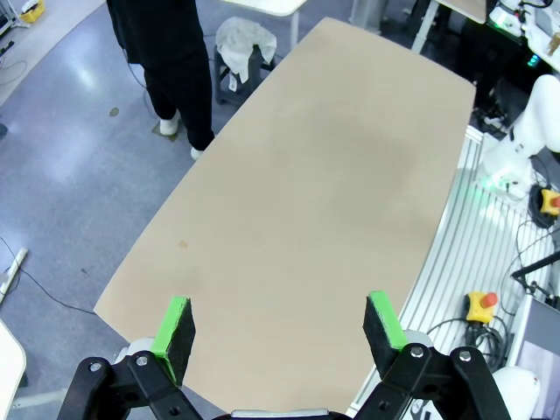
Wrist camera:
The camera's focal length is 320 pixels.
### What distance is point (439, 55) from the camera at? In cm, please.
219.9

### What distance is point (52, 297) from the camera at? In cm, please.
150.2

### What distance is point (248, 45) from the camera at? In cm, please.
153.4

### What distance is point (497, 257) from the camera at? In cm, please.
82.4

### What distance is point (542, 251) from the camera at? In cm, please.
82.7

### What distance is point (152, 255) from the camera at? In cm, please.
68.8

